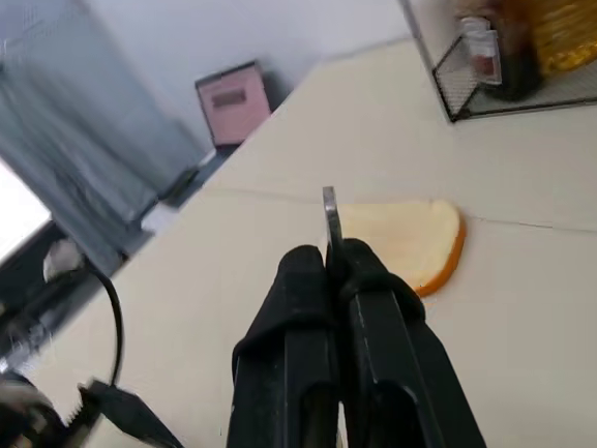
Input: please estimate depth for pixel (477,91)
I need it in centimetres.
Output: 44.8 centimetres
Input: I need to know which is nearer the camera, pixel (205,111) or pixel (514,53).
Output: pixel (514,53)
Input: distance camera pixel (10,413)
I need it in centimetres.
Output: 20.6 centimetres
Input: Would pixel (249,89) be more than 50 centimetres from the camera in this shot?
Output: yes
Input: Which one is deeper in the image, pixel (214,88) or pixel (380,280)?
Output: pixel (214,88)
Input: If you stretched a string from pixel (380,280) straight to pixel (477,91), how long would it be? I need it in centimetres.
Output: 44.5 centimetres
